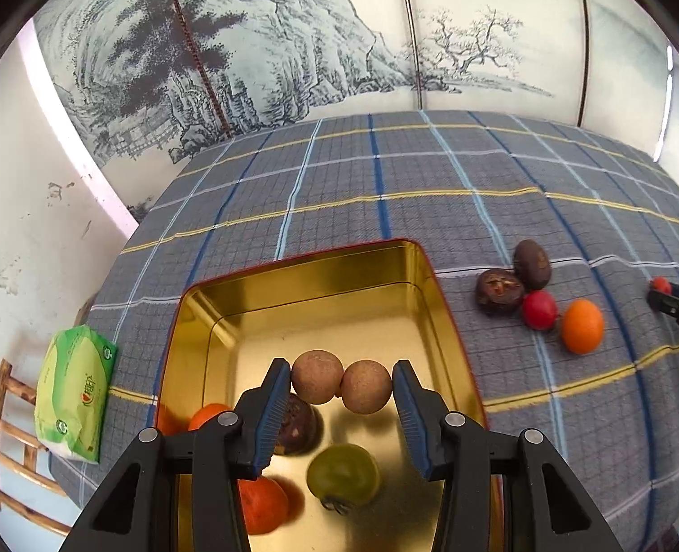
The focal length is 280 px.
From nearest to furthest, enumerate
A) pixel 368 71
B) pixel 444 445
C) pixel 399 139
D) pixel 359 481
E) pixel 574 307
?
pixel 444 445, pixel 359 481, pixel 574 307, pixel 399 139, pixel 368 71

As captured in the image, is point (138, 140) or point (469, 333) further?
point (138, 140)

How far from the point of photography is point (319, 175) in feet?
1.133

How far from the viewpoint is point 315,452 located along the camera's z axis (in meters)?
0.144

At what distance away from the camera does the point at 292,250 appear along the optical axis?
0.261 metres

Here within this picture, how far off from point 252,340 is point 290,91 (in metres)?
0.600

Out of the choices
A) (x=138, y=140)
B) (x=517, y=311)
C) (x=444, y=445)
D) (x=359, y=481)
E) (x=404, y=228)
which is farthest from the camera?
(x=138, y=140)

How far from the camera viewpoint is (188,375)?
16.6cm

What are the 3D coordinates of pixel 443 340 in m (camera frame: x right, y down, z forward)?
(0.062, 0.038, 0.154)

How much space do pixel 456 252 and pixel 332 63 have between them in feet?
1.810

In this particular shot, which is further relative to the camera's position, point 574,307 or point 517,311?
point 517,311

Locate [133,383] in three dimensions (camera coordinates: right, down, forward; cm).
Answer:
(-19.8, 9.8, 19.5)

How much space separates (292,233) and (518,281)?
211 millimetres

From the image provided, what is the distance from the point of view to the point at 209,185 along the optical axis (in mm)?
409

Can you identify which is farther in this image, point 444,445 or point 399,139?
point 399,139

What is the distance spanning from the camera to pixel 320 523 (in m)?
0.113

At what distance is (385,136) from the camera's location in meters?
0.399

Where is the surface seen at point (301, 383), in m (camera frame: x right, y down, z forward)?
(-0.016, 0.044, 0.108)

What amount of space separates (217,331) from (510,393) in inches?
8.84

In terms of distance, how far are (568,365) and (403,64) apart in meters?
0.660

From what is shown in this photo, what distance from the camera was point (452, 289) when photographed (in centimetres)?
20.1

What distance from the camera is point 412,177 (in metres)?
0.308

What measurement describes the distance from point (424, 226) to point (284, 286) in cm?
14.1
